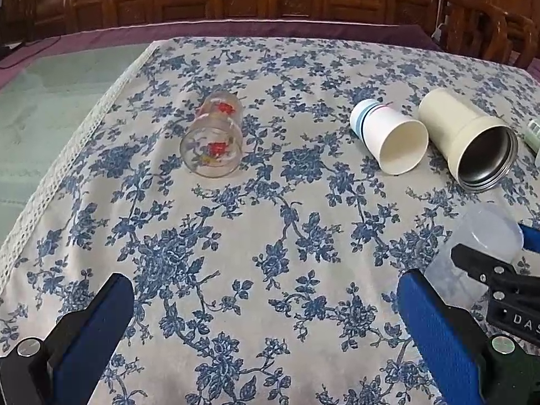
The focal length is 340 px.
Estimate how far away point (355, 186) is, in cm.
36.6
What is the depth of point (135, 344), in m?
0.230
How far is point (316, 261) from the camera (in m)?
0.293
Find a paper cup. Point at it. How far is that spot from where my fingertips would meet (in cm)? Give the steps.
Where the fingertips would meet: pixel (265, 269), depth ≈ 13.1 cm
Paper cup: pixel (392, 137), depth ≈ 35.1 cm
Forward = object depth - fingertip depth = 35.1 - 13.1 = 22.0 cm
Right of the fingertips ≈ 13.6 cm
Down from the fingertips ≈ -8.1 cm
Distance = √(forward² + right² + down²) = √(22.0² + 13.6² + (-8.1)²) = 27.1 cm
